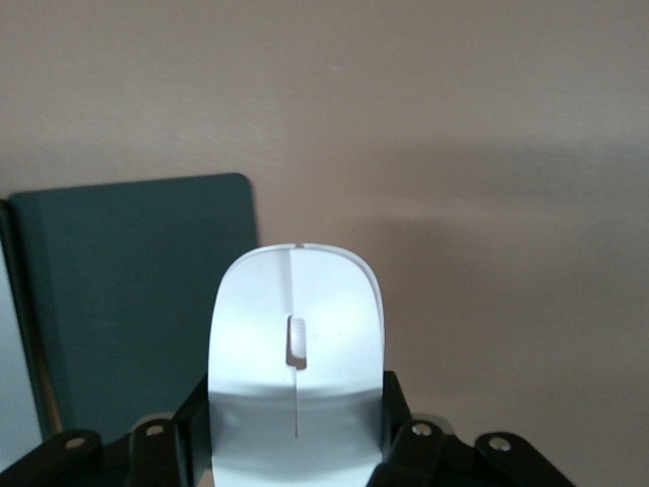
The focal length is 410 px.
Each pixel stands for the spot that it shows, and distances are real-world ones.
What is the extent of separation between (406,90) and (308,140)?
6.2cm

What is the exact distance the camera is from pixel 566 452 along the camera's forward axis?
0.885ft

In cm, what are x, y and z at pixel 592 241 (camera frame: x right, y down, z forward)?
(15.8, -0.1, 24.0)

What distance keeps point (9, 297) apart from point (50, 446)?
0.204 meters

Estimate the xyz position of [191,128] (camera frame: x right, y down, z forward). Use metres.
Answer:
(-0.078, -0.067, 0.242)

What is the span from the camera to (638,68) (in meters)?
0.219

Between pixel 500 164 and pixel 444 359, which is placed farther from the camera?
pixel 444 359

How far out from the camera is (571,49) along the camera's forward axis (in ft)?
0.719

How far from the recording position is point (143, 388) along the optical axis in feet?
0.911

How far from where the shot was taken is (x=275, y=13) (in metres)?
0.226

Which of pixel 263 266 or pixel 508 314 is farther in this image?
pixel 508 314

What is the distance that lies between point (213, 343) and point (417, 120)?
0.168 meters

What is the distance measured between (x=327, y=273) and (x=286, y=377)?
3.5 cm

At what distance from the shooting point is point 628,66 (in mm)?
219

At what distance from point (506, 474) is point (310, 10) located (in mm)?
229

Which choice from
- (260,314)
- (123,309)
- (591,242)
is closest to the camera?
(260,314)

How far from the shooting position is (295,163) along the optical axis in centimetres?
24.2

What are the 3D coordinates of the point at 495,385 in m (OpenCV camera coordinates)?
(0.111, 0.092, 0.263)

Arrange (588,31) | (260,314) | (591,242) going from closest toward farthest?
(260,314) → (588,31) → (591,242)

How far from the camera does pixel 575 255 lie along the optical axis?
0.242 meters

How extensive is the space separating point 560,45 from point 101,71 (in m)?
0.257

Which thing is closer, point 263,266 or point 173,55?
point 263,266

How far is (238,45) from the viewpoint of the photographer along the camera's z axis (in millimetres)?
230
